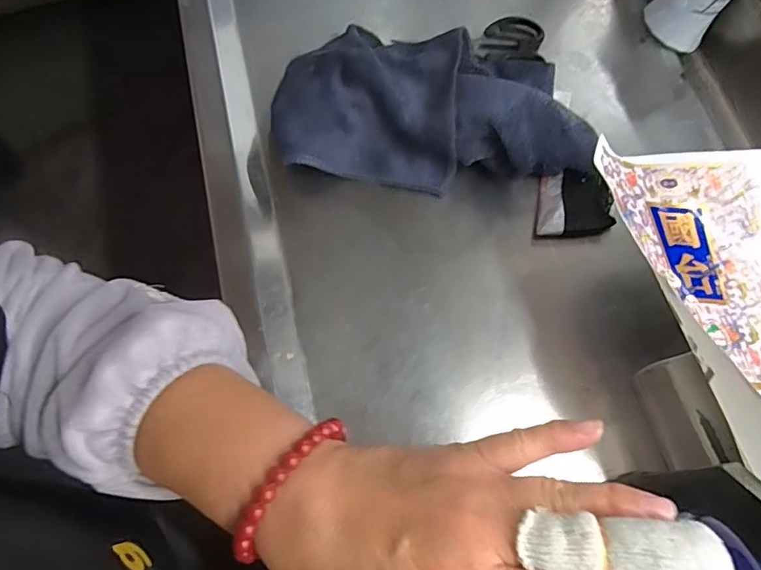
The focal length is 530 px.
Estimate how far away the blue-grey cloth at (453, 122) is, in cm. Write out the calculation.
Edge pixels: (270, 131), (598, 137)
Real span ≈ 24.5 cm
Span in pixels = √((598 - 270)² + (137 - 131)²) = 328 px
Depth = focal length × real span / span in pixels = 530 × 24.5 / 328 = 39.6 cm
